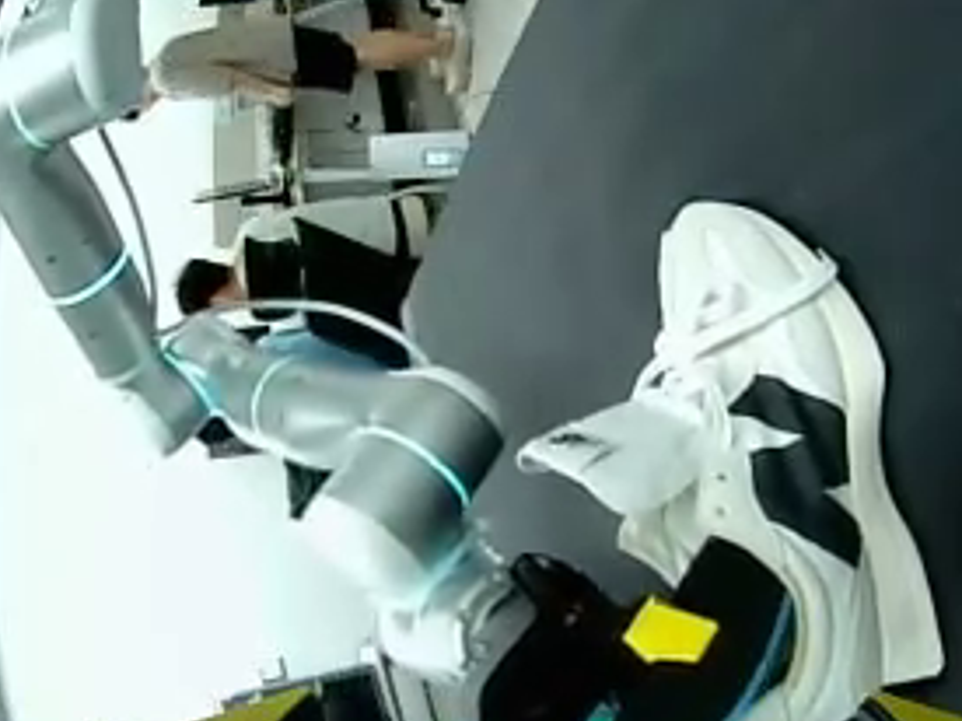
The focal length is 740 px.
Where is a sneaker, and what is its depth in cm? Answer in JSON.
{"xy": [743, 442], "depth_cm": 33.5}
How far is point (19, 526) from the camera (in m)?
2.59
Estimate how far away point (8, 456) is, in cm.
263.8
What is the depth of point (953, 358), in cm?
30.9
